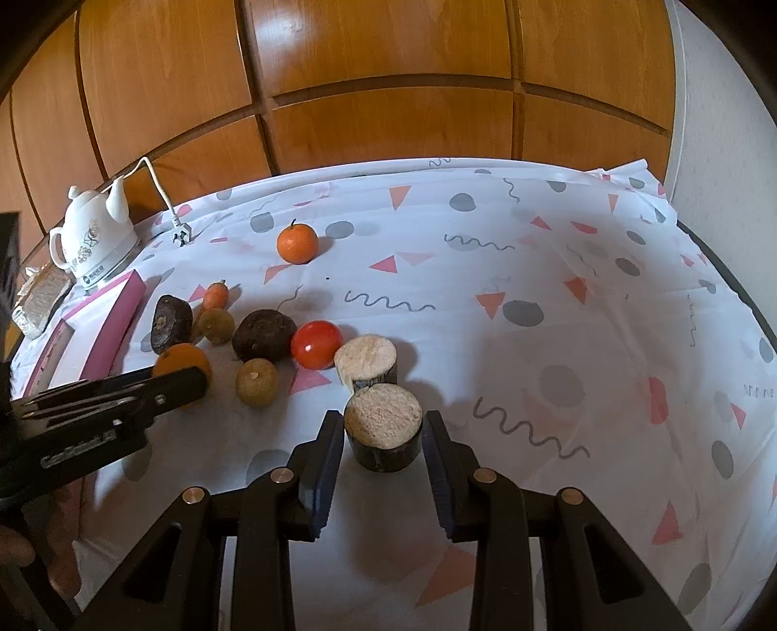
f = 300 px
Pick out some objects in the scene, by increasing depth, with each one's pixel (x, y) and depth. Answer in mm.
- orange fruit: [178, 357]; 145 mm
- small brown potato: [257, 384]; 151 mm
- red tomato: [314, 345]; 168 mm
- small brown potato: [217, 325]; 192 mm
- orange fruit: [216, 296]; 223 mm
- orange fruit: [296, 243]; 250 mm

